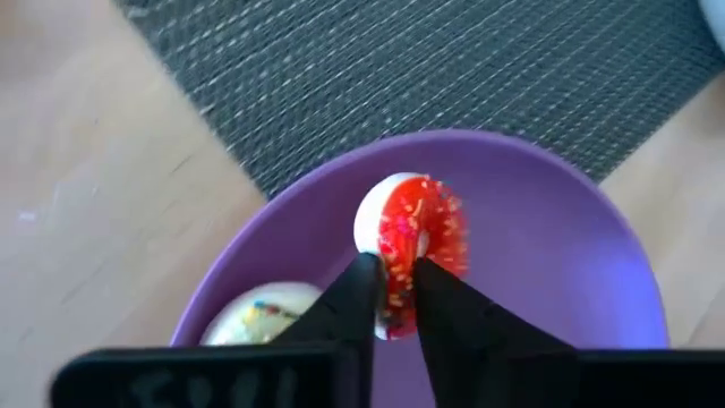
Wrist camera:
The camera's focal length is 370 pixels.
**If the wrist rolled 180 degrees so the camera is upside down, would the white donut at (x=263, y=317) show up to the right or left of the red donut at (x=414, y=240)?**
right

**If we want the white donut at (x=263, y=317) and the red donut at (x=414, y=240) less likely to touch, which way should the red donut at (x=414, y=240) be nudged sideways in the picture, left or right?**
right

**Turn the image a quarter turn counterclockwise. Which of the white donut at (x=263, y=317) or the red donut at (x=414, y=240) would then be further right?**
the white donut

